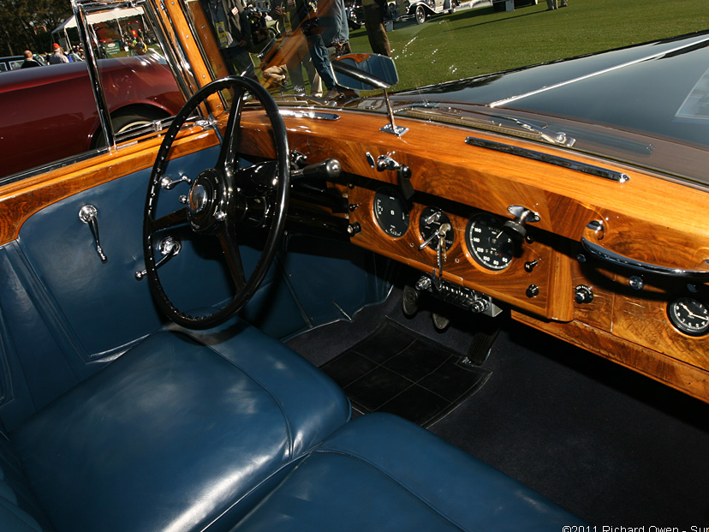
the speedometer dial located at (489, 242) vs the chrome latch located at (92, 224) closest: the speedometer dial
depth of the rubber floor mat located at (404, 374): 5 ft
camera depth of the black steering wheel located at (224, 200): 4 ft
